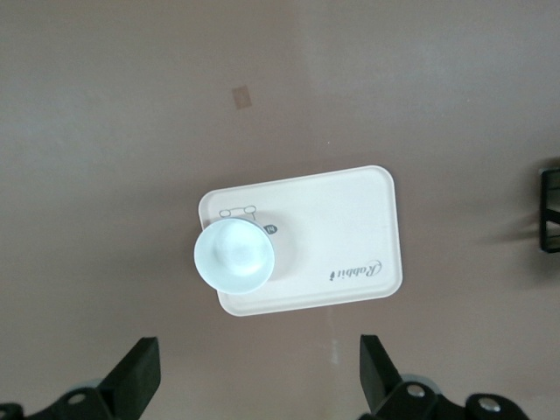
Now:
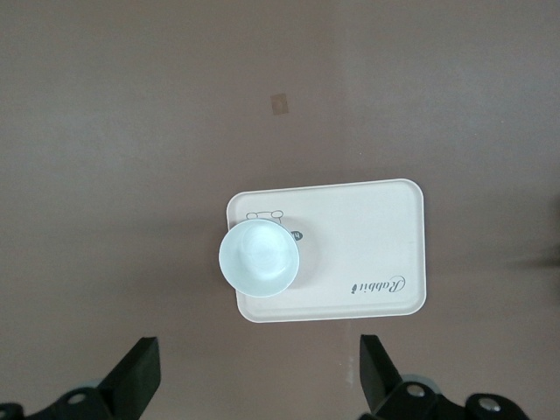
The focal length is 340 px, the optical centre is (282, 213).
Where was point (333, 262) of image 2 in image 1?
[310, 252]
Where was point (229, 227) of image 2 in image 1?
[203, 226]
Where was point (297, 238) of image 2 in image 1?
[271, 232]
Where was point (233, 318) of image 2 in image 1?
[216, 312]
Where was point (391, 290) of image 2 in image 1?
[368, 274]
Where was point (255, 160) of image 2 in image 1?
[223, 157]
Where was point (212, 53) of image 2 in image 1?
[166, 48]
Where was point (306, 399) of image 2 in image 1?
[295, 382]
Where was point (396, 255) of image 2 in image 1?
[371, 241]
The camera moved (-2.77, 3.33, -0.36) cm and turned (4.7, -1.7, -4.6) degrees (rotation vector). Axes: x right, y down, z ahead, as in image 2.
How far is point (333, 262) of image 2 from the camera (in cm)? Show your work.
Same point in image 1: (310, 252)
Lens distortion: small
With the camera's turn undone = (310, 252) rotated by (-4.7, 1.7, 4.6) degrees = (316, 283)
Shift in y = 283 - 262 = 21 px
Pixels from centre = 283 - 213 = 70 px
Depth = (focal length * move down - pixels from centre * move ahead) / shift = (340 * 3.33 - 70 * (-0.36)) / 21 = (1132.2 - (-25.2)) / 21 = 1157.4 / 21 = 55.1 cm
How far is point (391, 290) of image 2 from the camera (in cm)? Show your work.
Same point in image 1: (368, 274)
Lens distortion: small
With the camera's turn undone = (368, 274) rotated by (-4.7, 1.7, 4.6) degrees = (374, 311)
Shift in y = 311 - 290 = 21 px
Pixels from centre = 311 - 213 = 98 px
Depth = (focal length * move down - pixels from centre * move ahead) / shift = (340 * 3.33 - 98 * (-0.36)) / 21 = (1132.2 - (-35.28)) / 21 = 1167.48 / 21 = 55.6 cm
